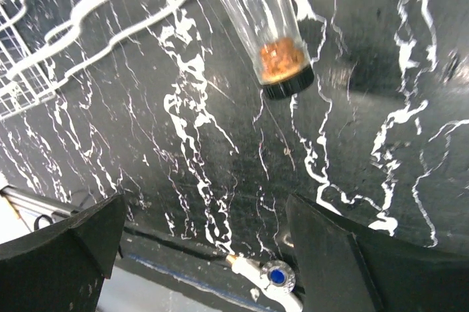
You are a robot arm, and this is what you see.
- how much further forward from the fingertips to the bottle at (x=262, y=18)
Answer in inches.
- 2.6 inches
- Which direction and how far sideways to align the fingertips with the bottle, in inches?
- 1.2 inches to the right
